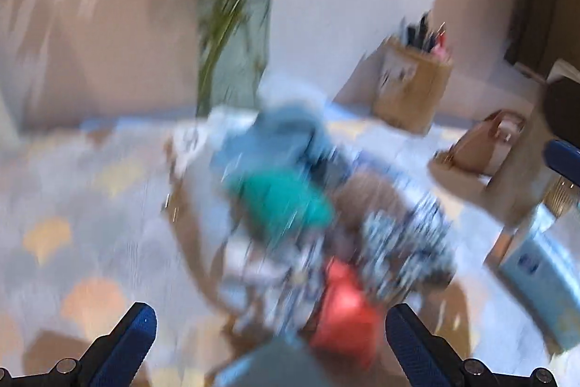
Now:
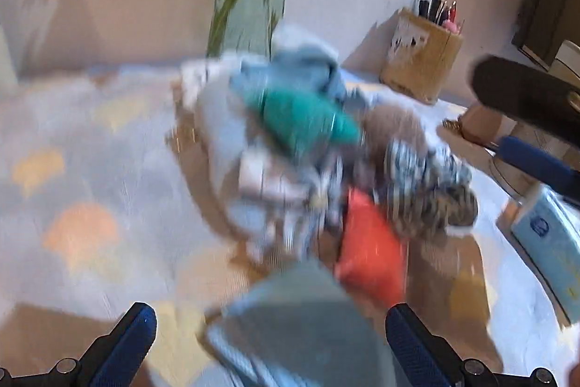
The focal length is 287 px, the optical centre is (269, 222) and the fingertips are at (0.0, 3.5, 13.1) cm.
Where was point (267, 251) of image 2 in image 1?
[253, 323]
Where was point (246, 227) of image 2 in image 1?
[233, 304]
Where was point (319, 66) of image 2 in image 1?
[300, 132]
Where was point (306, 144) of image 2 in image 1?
[279, 236]
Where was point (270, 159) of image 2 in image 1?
[251, 245]
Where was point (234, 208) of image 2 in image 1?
[222, 287]
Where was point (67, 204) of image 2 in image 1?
[77, 277]
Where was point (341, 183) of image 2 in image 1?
[321, 253]
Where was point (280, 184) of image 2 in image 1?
[260, 268]
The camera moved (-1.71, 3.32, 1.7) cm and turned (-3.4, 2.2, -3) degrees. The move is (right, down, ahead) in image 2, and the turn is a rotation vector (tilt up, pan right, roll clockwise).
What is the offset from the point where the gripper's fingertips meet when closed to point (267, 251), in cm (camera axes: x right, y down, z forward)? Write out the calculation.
Same point in image 1: (253, 323)
Lens distortion: too large to triangulate
Estimated depth ≈ 14.6 cm
Right of the camera = (x - centre x) · depth / focal length = (267 - 269) · 14.6 / 287 = -0.1 cm
Down from the camera = (y - centre y) · depth / focal length = (251 - 222) · 14.6 / 287 = 1.5 cm
From the fingertips = (right, down, depth) - fingertips = (-0.1, 1.5, 14.6) - (0.0, 3.5, 13.1) = (-0.1, -2.0, 1.5) cm
Between the fingers? no
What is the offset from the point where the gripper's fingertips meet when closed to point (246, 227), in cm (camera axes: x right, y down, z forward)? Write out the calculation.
Same point in image 1: (233, 304)
Lens distortion: small
Corrected for the turn = (233, 304) rotated by (3.4, -2.2, 3) degrees = (219, 284)
Shift in y = 284 - 227 = 57 px
Pixels from centre = 284 - 222 = 62 px
Depth = (focal length · move down - pixels from centre · move ahead) / shift = (287 · 3.32 - 62 · 1.7) / 57 = (952.84 - 105.4) / 57 = 847.44 / 57 = 14.9 cm
Right of the camera = (x - centre x) · depth / focal length = (246 - 269) · 14.9 / 287 = -1.2 cm
Down from the camera = (y - centre y) · depth / focal length = (227 - 222) · 14.9 / 287 = 0.3 cm
From the fingertips = (right, down, depth) - fingertips = (-1.2, 0.3, 14.9) - (0.0, 3.5, 13.1) = (-1.2, -3.2, 1.8) cm
Between the fingers? no
